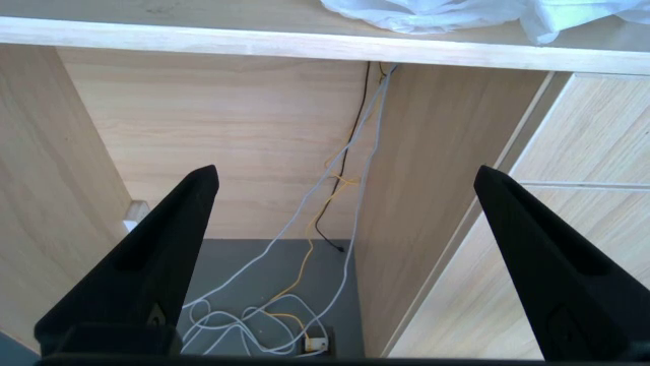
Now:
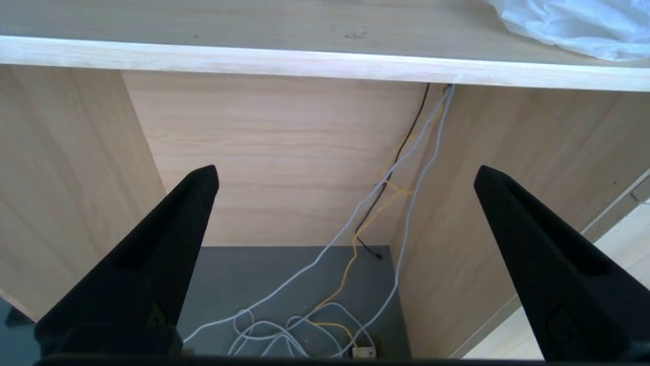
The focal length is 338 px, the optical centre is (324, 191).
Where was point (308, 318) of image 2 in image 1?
[263, 309]
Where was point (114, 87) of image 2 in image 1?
[52, 75]
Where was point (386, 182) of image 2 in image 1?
[337, 174]
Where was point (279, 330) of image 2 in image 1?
[234, 320]
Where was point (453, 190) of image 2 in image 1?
[390, 180]
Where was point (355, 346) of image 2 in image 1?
[307, 336]
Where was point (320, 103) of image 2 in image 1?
[262, 94]
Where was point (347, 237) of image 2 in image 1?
[309, 230]
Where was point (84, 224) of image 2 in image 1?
[15, 207]
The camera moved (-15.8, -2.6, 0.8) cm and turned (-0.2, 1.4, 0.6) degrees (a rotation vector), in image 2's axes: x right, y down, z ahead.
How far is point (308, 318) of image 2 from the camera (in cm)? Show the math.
Match in image 1: (263, 309)
Lens distortion: small
Corrected for the turn = (263, 309) rotated by (0.2, -1.4, -0.6) degrees = (256, 309)
Disparity in x = 256 − 308 = -52 px
Pixels from centre = 256 − 324 = -68 px
Depth = (focal length × move right − pixels from centre × move ahead) / disparity = (338 × (-15.8) − (-68) × 0.8) / (-52) = (-5340.4 − (-54.4)) / (-52) = -5286 / (-52) = 101.7 cm
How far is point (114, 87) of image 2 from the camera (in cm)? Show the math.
Match in image 1: (52, 75)
Lens distortion: small
Corrected for the turn = (52, 75) rotated by (0.2, -1.4, -0.6) degrees = (37, 74)
Disparity in x = 37 − 114 = -77 px
Pixels from centre = 37 − 324 = -287 px
Depth = (focal length × move right − pixels from centre × move ahead) / disparity = (338 × (-15.8) − (-287) × 0.8) / (-77) = (-5340.4 − (-229.6)) / (-77) = -5110.8 / (-77) = 66.4 cm
